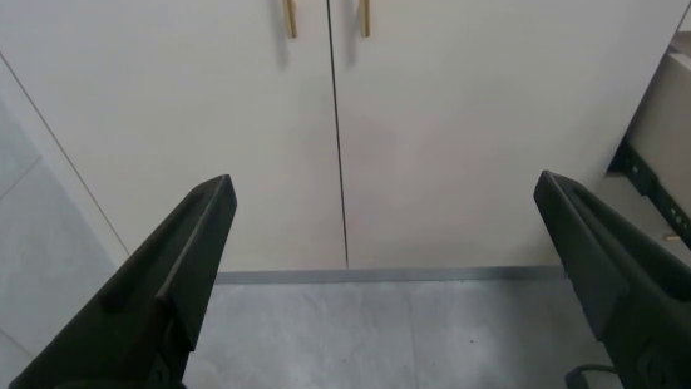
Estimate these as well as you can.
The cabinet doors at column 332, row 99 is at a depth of 51.7cm.
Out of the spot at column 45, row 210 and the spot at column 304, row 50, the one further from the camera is the spot at column 45, row 210.
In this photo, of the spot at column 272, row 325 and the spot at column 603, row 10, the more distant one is the spot at column 272, row 325.
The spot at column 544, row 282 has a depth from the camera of 84.0cm.
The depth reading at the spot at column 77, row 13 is 45.1cm.
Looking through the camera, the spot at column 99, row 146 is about 57.0cm away.
